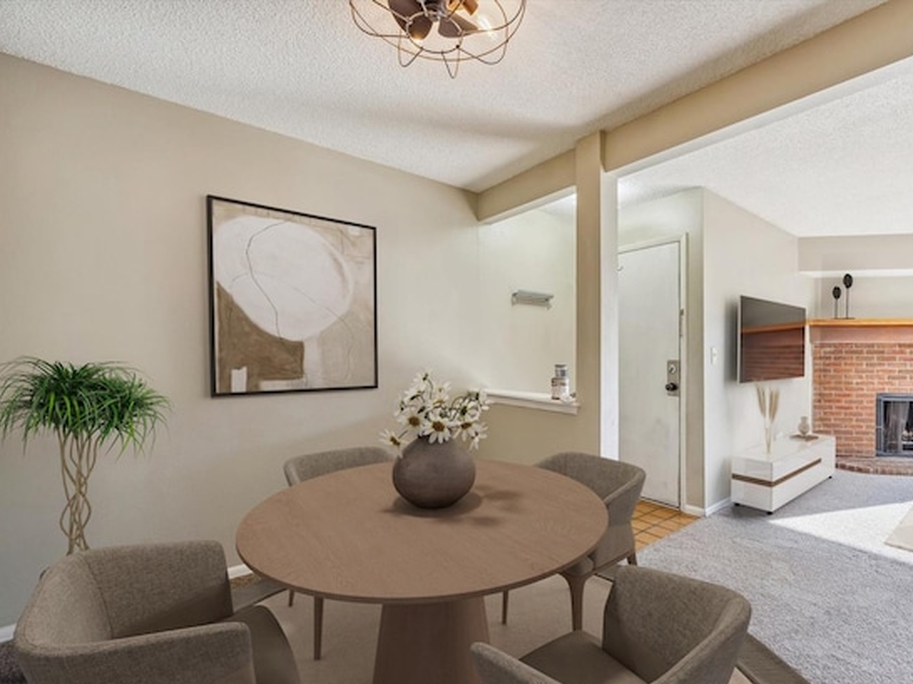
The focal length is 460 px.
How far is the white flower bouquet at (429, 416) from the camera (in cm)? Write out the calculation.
Opposite edges: (382, 435), (486, 435)
True span ≈ 33.4 cm
Apparent span = 486 - 382 = 104 px
Depth = focal length × true span / apparent span = 460 × 33.4 / 104 = 147.7 cm
